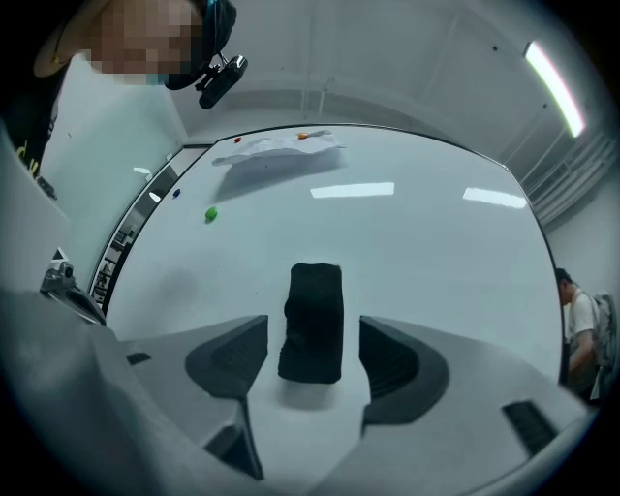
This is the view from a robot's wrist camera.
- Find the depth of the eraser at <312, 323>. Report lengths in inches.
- 4.9 in.
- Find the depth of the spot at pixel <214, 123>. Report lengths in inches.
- 60.4 in.
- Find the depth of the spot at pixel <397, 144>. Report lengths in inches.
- 12.1 in.
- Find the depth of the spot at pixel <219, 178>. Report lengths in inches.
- 13.5 in.
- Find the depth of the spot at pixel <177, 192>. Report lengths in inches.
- 14.1 in.
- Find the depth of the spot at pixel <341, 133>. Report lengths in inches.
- 14.5 in.
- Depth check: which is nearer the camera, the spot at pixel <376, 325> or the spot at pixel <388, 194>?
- The spot at pixel <376, 325>.
